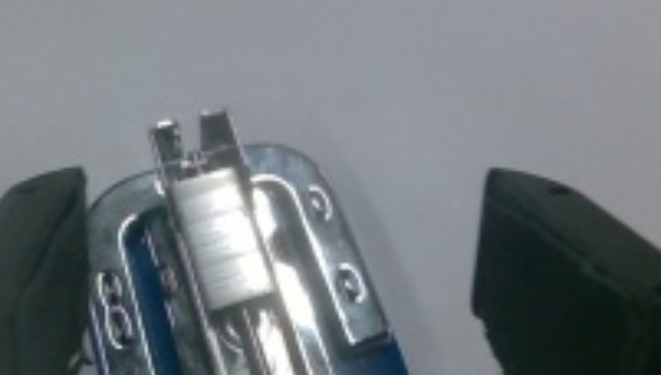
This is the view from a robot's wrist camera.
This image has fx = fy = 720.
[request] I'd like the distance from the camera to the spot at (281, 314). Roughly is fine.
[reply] The camera is 12cm from the spot at (281, 314).
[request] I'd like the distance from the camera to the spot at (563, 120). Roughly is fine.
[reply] The camera is 18cm from the spot at (563, 120).
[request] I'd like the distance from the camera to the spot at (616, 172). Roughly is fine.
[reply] The camera is 17cm from the spot at (616, 172).
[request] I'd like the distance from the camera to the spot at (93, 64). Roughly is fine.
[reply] The camera is 17cm from the spot at (93, 64).
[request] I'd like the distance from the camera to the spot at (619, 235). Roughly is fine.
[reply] The camera is 9cm from the spot at (619, 235).
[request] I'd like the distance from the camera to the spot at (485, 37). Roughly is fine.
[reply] The camera is 19cm from the spot at (485, 37).
